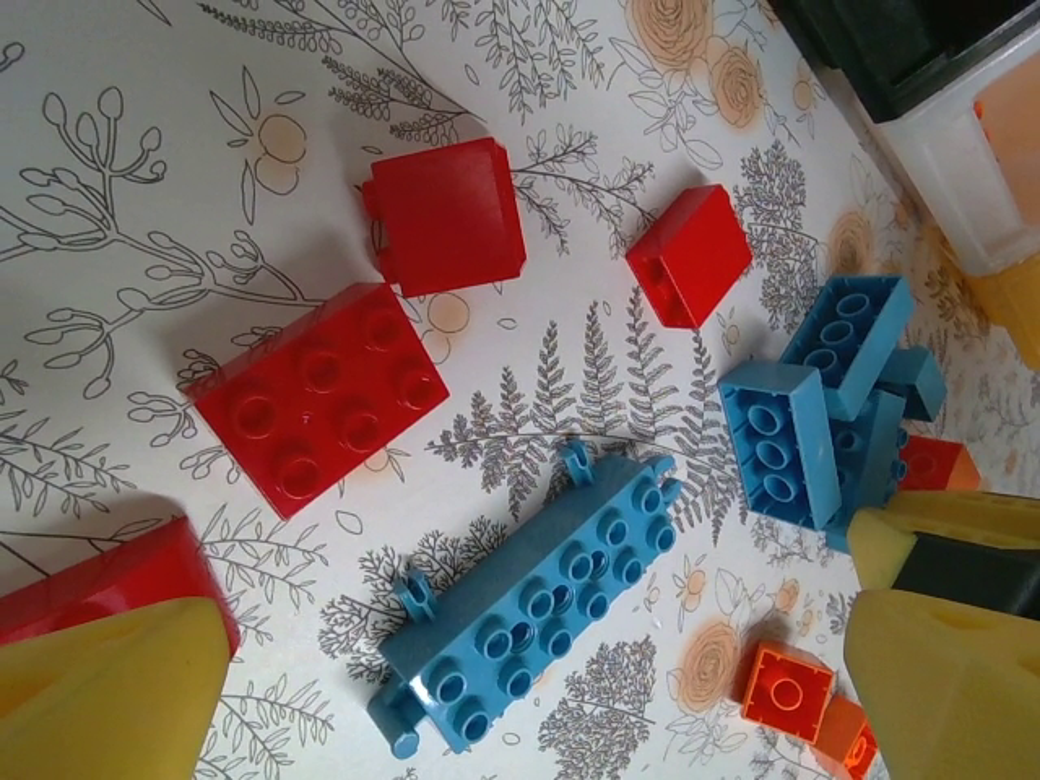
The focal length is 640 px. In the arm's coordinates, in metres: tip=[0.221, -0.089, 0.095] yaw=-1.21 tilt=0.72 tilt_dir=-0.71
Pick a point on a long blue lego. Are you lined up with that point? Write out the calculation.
Long blue lego: pixel (475, 645)
Spot straight below the gripper: (334, 494)
Gap right in the picture ≈ 0.030 m
Gap up in the picture ≈ -0.043 m
Picture right, in the arm's axes = (cos(yaw), sin(yaw)) = (cos(-1.21), sin(-1.21)) = (0.353, -0.936)
Picture up, in the arm's axes = (-sin(yaw), cos(yaw)) = (0.936, 0.353)
Move = gap right × picture right + gap up × picture up = 0.030 × (0.353, -0.936) + (-0.043) × (0.936, 0.353) = (-0.030, -0.043) m
Target = tip + move = (0.221, -0.089) + (-0.030, -0.043) = (0.191, -0.132) m
Distance to move = √((-0.030)² + (-0.043)²) = 0.052 m
Lined up (within 0.02 m)? 0.052 ≥ 0.02, so no
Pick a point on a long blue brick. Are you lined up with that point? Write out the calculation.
Long blue brick: pixel (774, 407)
Spot straight below the gripper: (334, 494)
Gap right in the picture ≈ 0.158 m
Gap up in the picture ≈ 0.009 m
Picture right, in the arm's axes = (cos(yaw), sin(yaw)) = (cos(-1.21), sin(-1.21)) = (0.353, -0.936)
Picture up, in the arm's axes = (-sin(yaw), cos(yaw)) = (0.936, 0.353)
Move = gap right × picture right + gap up × picture up = 0.158 × (0.353, -0.936) + 0.009 × (0.936, 0.353) = (0.064, -0.145) m
Target = tip + move = (0.221, -0.089) + (0.064, -0.145) = (0.285, -0.234) m
Distance to move = √(0.064² + (-0.145)²) = 0.158 m
Lined up (within 0.02 m)? 0.158 ≥ 0.02, so no
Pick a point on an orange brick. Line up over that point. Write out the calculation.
Orange brick: pixel (788, 686)
Spot straight below the gripper: (334, 494)
Gap right in the picture ≈ 0.187 m
Gap up in the picture ≈ -0.117 m
Picture right, in the arm's axes = (cos(yaw), sin(yaw)) = (cos(-1.21), sin(-1.21)) = (0.353, -0.936)
Picture up, in the arm's axes = (-sin(yaw), cos(yaw)) = (0.936, 0.353)
Move = gap right × picture right + gap up × picture up = 0.187 × (0.353, -0.936) + (-0.117) × (0.936, 0.353) = (-0.044, -0.216) m
Target = tip + move = (0.221, -0.089) + (-0.044, -0.216) = (0.177, -0.305) m
Distance to move = √((-0.044)² + (-0.216)²) = 0.220 m
Lined up before the move (within 0.02 m)? 0.220 ≥ 0.02, so no
